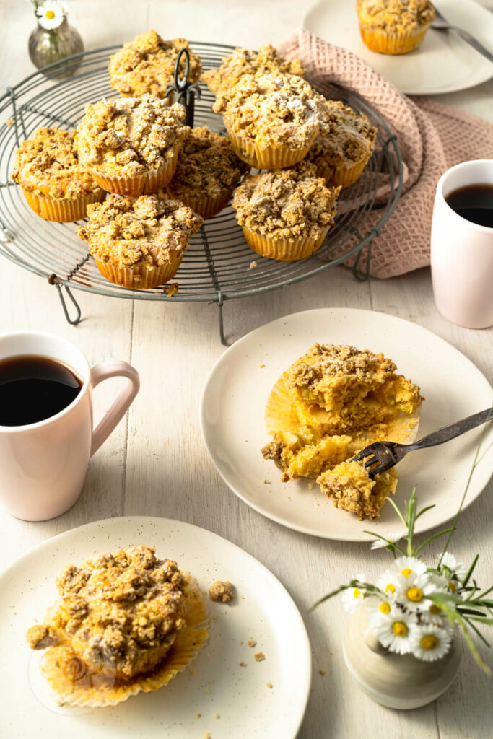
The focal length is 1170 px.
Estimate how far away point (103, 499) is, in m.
0.708
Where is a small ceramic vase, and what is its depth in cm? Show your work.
Location: (395, 669)
Endpoints: (343, 648), (449, 686)
Span in the image = sqrt((449 - 343)**2 + (686 - 648)**2) = 113 px
Actual span ~ 5.7 cm
Distance = focal length * actual span / span in the image = 1170 * 5.7 / 113 = 59.0 cm
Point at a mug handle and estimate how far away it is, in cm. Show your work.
Location: (119, 401)
Endpoints: (91, 456), (122, 361)
Span in the image = sqrt((122 - 91)**2 + (456 - 361)**2) = 100 px
Actual span ~ 5.8 cm
Distance = focal length * actual span / span in the image = 1170 * 5.8 / 100 = 67.9 cm
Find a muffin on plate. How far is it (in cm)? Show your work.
Location: (119, 626)
Endpoints: (43, 672), (193, 584)
Span in the image = sqrt((193 - 43)**2 + (672 - 584)**2) = 174 px
Actual span ~ 8.9 cm
Distance = focal length * actual span / span in the image = 1170 * 8.9 / 174 = 59.8 cm
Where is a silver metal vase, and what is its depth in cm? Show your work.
Location: (55, 50)
Endpoints: (53, 29), (60, 79)
Span in the image = sqrt((60 - 53)**2 + (79 - 29)**2) = 50 px
Actual span ~ 4.2 cm
Distance = focal length * actual span / span in the image = 1170 * 4.2 / 50 = 98.3 cm
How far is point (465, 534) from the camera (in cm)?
69.3
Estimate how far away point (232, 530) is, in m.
0.694
